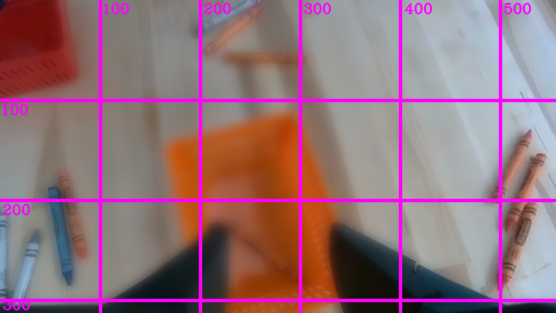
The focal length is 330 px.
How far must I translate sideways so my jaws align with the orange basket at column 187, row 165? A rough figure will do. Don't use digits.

Left by seven centimetres.

